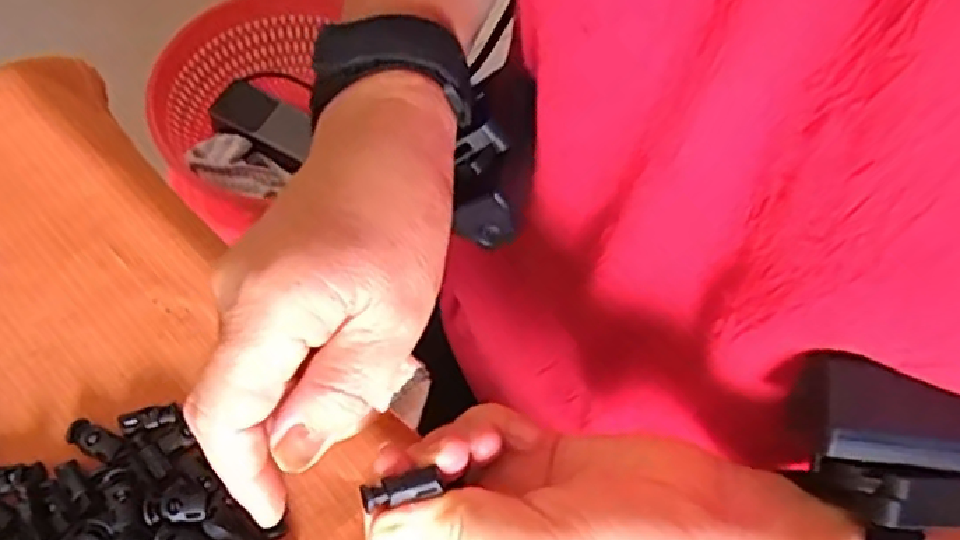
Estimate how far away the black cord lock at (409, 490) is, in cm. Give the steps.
Endpoints: (360, 500), (444, 478)
Physical size ≈ 2.9 cm
Apparent size = √((444 − 360)² + (500 − 478)²) = 87 px
Focal length ≈ 780 px
Depth = focal length × physical size / apparent size = 780 × 2.9 / 87 = 26.0 cm
